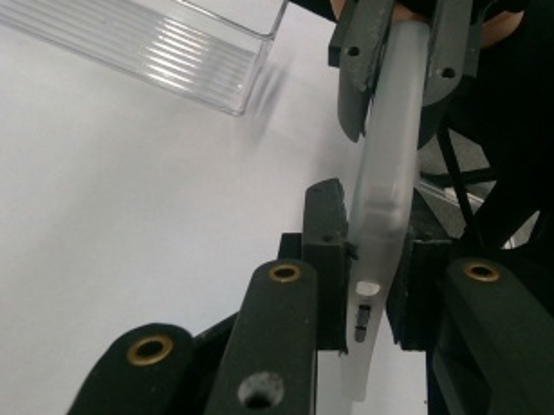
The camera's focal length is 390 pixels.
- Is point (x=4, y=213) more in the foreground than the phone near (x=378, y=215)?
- no
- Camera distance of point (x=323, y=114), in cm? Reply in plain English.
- In camera coordinates, point (x=323, y=114) has a depth of 35.7 cm.
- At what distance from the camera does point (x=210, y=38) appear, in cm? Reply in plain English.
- Along the camera's viewing axis, point (x=210, y=38) is 36.4 cm out.
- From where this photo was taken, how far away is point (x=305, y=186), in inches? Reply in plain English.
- Seen from the camera, point (x=305, y=186) lies at a depth of 11.8 in.
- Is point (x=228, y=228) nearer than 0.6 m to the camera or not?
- yes
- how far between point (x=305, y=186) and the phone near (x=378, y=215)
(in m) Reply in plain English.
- Straight-line distance, point (x=305, y=186) to the phone near (x=378, y=215): 0.226 m.
